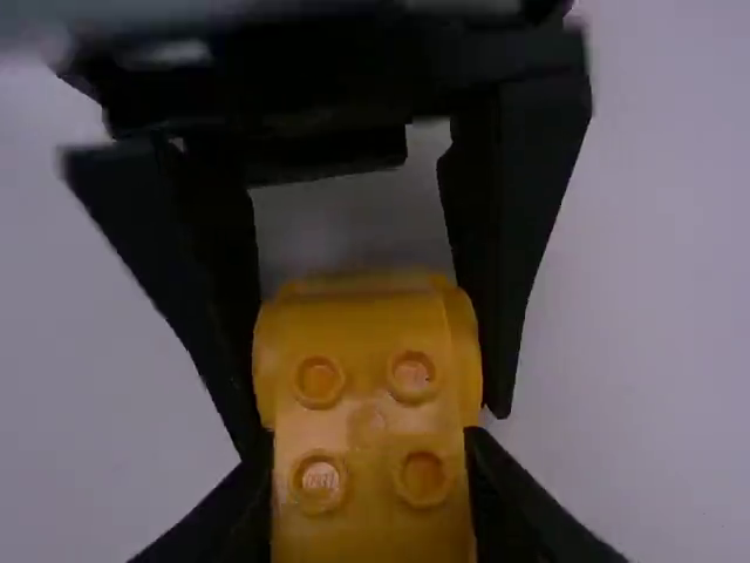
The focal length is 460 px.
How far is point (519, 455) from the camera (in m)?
0.129
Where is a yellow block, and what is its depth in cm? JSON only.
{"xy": [368, 368], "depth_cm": 8.2}
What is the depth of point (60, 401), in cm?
13.9
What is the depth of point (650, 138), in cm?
17.4
